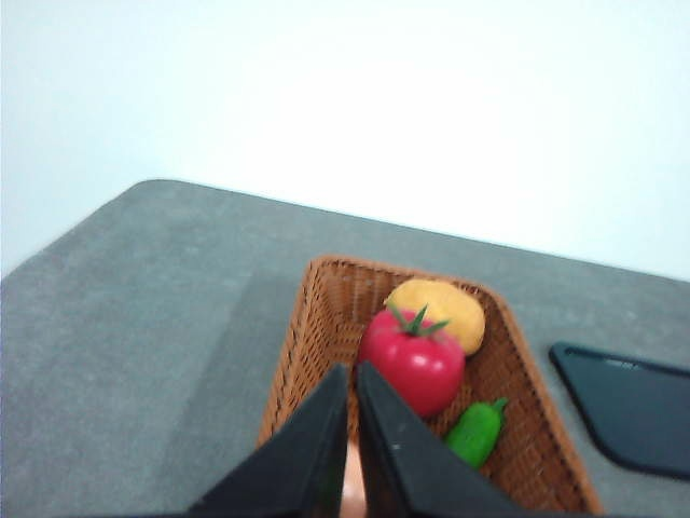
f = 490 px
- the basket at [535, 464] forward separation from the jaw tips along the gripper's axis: 5.8 in.
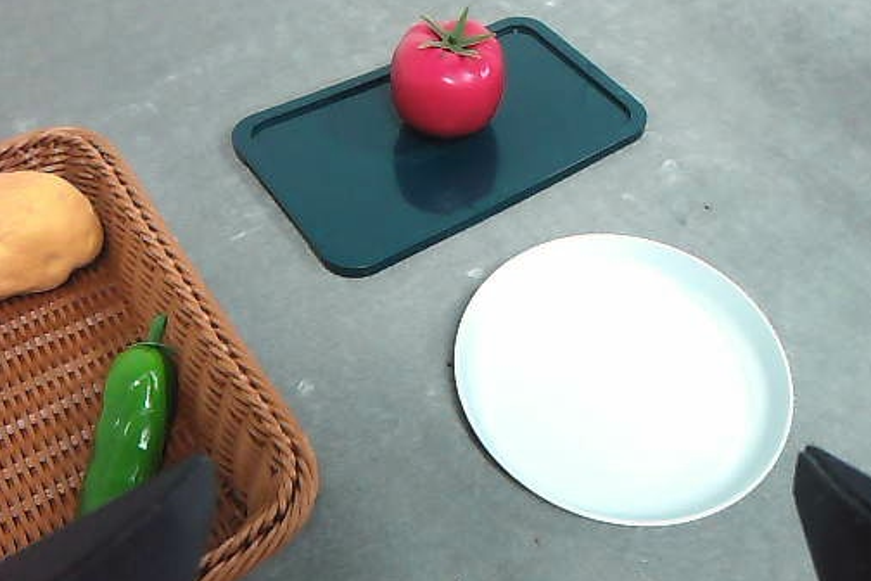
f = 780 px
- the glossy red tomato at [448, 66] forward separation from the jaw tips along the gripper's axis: 16.7 in.
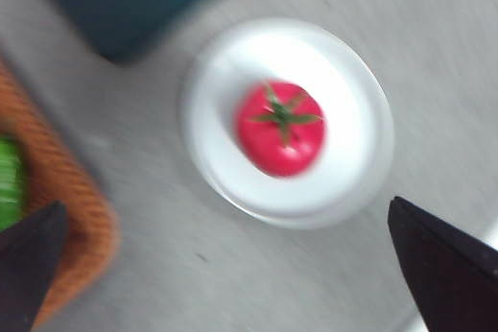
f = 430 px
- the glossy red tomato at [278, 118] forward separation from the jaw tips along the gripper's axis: 8.7 in.
